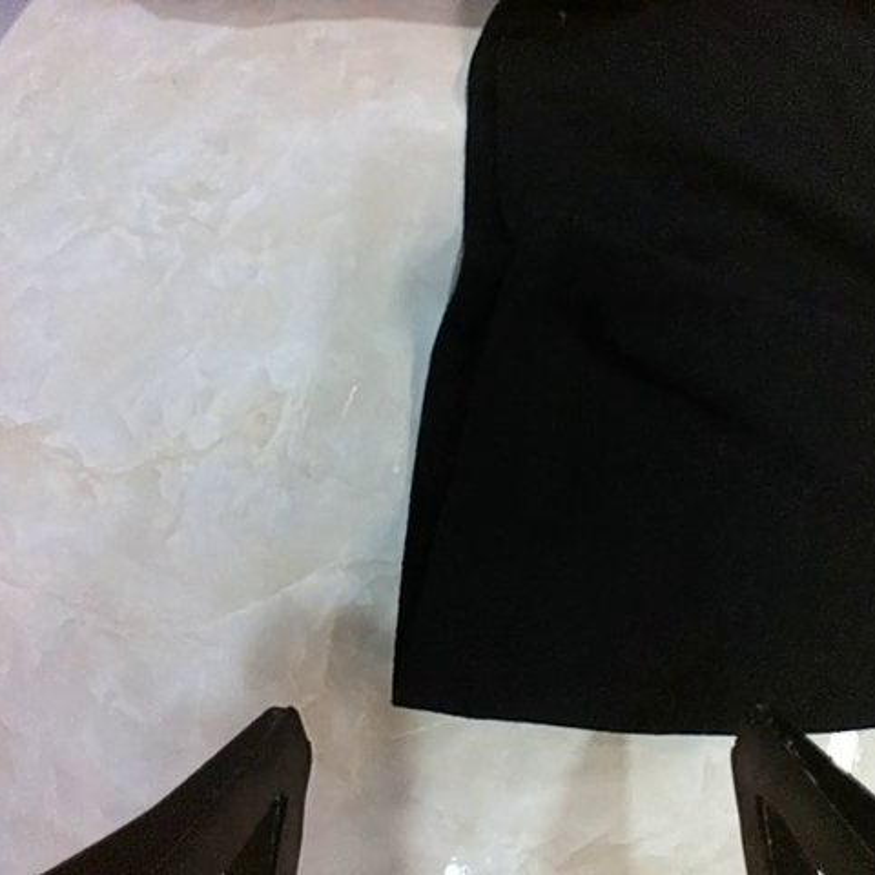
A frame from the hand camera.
Q: What is the fingertip distance to the black garment at (761, 445)?
A: roughly 10.7 centimetres
